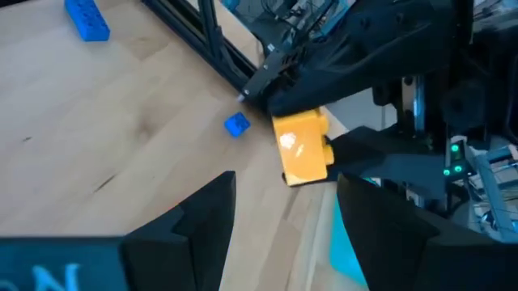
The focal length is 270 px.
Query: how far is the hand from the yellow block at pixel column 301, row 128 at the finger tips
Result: Roughly 3.0 centimetres.
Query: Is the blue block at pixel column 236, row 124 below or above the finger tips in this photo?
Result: The blue block at pixel column 236, row 124 appears above the finger tips in the photo.
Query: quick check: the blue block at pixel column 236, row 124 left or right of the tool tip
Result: My answer: left.
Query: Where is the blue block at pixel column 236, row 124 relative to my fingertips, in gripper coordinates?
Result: Move 5.0 centimetres left, 6.8 centimetres down and 33.6 centimetres forward.
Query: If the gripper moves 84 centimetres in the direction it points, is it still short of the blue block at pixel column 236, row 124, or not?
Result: no
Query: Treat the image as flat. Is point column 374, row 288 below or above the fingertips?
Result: Point column 374, row 288 appears below the fingertips in the image.
